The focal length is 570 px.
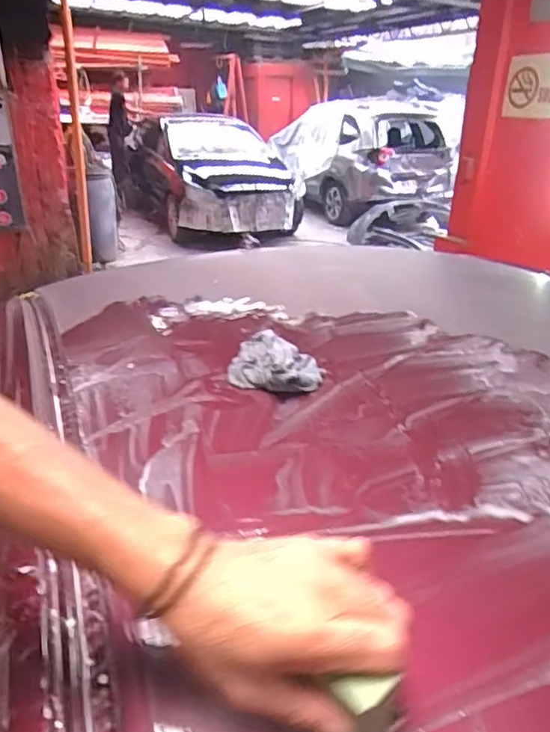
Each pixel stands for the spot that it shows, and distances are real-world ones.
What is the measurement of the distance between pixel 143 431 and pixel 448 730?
0.385 meters

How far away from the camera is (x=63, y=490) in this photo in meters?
0.334

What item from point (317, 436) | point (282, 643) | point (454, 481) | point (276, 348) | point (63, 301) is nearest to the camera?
point (282, 643)

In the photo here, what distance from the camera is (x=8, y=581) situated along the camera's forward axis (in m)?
0.447

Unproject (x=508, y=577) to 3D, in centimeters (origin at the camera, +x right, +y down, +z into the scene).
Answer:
(17.4, 15.8, 42.5)

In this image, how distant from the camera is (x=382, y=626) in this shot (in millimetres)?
316

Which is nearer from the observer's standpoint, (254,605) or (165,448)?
(254,605)

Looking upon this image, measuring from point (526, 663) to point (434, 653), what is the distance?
0.059 meters

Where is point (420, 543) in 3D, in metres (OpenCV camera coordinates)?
(0.115, 0.140, 0.450)

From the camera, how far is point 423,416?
60.2 centimetres

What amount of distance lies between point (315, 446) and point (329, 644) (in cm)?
26.3

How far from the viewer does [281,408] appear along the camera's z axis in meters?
0.613

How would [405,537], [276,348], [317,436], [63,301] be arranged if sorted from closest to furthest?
[405,537], [317,436], [276,348], [63,301]

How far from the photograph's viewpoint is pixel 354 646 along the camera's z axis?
302 millimetres

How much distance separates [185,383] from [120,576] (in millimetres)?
363

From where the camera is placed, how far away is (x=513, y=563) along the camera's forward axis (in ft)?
1.428

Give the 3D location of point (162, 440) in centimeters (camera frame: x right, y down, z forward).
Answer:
(-11.5, 7.6, 57.9)

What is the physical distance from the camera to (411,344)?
75.4cm

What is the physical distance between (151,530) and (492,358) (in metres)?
0.533

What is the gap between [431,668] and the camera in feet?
1.185

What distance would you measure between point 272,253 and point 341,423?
92.7 centimetres

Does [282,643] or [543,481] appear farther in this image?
[543,481]
